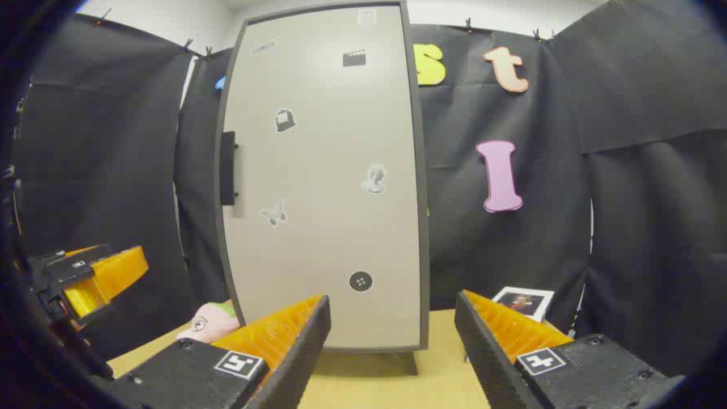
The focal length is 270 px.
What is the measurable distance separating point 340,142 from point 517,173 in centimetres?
86.2

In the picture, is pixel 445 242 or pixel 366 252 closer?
pixel 366 252

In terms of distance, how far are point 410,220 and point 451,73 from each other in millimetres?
973

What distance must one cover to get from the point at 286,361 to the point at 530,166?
3.860ft

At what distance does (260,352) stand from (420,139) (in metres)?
0.435

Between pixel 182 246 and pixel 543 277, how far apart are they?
1.831 metres

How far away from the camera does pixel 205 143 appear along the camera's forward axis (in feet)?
3.641

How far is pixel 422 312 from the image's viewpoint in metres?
0.459

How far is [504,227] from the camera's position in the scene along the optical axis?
980mm

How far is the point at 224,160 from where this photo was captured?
0.468 m

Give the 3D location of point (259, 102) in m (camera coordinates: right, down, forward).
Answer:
(-0.219, -0.237, 0.471)

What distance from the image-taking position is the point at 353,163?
0.456 metres

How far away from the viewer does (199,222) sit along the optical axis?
3.709ft

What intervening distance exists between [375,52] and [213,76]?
3.967ft

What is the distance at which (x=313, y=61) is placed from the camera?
17.97 inches

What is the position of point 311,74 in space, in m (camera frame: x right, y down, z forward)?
(-0.110, -0.295, 0.457)

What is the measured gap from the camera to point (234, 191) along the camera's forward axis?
0.481 metres

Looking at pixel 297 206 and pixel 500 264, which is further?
pixel 500 264

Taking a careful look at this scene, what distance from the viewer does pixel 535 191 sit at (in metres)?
0.944

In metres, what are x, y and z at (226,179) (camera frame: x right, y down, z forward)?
(-0.276, -0.054, 0.470)

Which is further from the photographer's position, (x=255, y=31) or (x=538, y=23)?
(x=538, y=23)
